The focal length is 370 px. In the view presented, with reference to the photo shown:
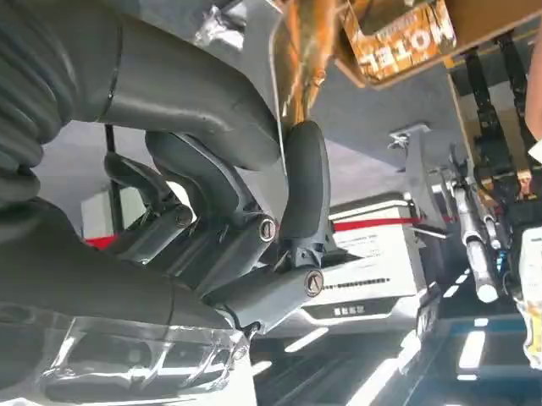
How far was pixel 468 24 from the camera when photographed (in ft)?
0.615

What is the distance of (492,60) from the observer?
6.742 feet

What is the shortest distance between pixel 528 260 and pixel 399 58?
6.040 ft

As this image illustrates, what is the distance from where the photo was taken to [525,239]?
5.328 ft

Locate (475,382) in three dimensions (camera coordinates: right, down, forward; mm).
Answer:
(2260, 1992, 3883)

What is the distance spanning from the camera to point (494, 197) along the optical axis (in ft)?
6.012

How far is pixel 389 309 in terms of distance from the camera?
7646 mm

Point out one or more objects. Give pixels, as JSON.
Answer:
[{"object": "card", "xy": [303, 51]}]

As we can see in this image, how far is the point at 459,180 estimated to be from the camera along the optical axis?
1.882 metres

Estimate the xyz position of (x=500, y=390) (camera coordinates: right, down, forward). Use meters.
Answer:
(2.461, 2.019, 3.756)

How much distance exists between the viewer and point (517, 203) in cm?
171.1

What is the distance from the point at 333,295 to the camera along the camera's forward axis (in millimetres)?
8540

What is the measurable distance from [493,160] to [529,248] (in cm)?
51.1
